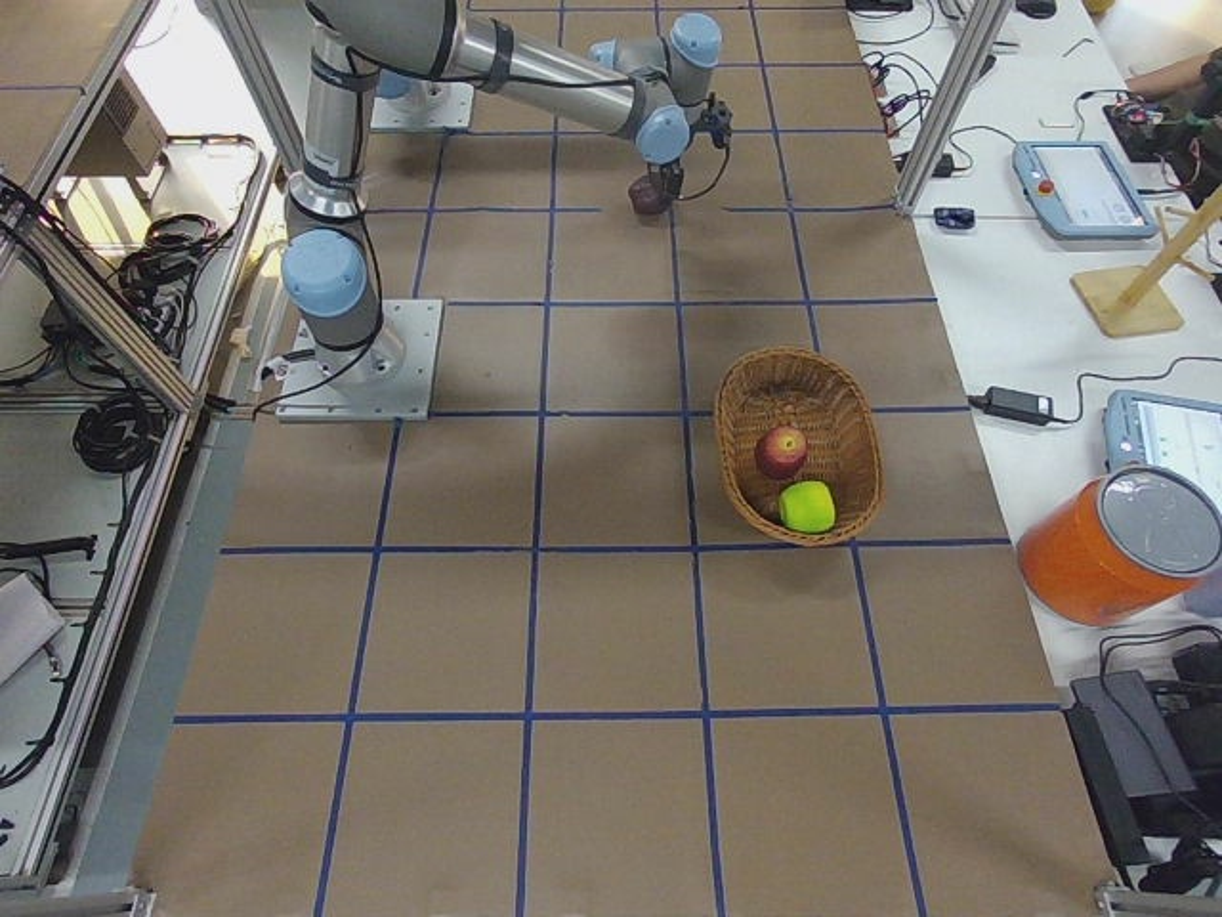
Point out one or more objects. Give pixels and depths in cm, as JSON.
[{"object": "orange bucket with lid", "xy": [1125, 541], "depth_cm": 92.1}, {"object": "black equipment box", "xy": [1150, 753], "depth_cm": 90.1}, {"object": "aluminium frame post", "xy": [978, 41], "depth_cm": 110.2}, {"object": "black power brick", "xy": [997, 400], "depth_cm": 126.1}, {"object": "small blue device", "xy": [944, 216], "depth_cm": 149.4}, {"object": "wooden stand", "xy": [1125, 300], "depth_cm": 137.0}]
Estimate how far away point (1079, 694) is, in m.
0.971
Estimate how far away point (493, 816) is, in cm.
88.9
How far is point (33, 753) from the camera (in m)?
1.530
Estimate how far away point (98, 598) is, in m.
1.700
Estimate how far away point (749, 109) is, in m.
1.581
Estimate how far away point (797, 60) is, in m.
1.685
